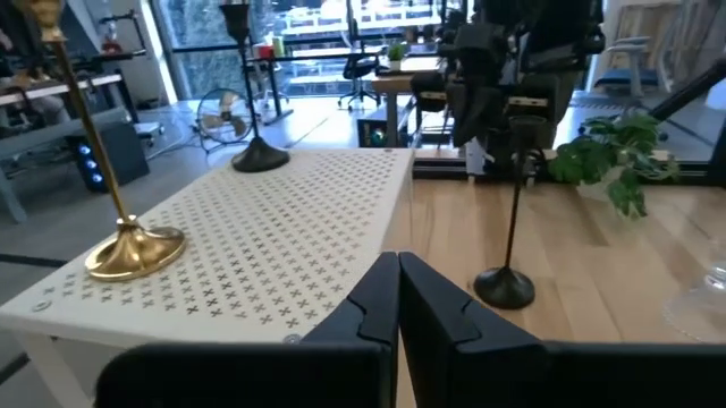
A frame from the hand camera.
### How far from the camera would you say point [415, 178] is? [mm]
About 780mm.

### Camera distance of point [235, 214]? [mm]
Depth: 336mm.

### what is distance of point [459, 359] to the camera
[mm]
I'd say 56mm.

### At what distance from the camera does point [61, 56] appear? [mm]
It's about 223mm away.

### Estimate how far from the lens point [592, 103] is. [mm]
About 3646mm from the camera.

### Camera-to-point [263, 210] range? [mm]
That's 339mm.

### Range to point [648, 53]? [mm]
The depth is 3647mm.

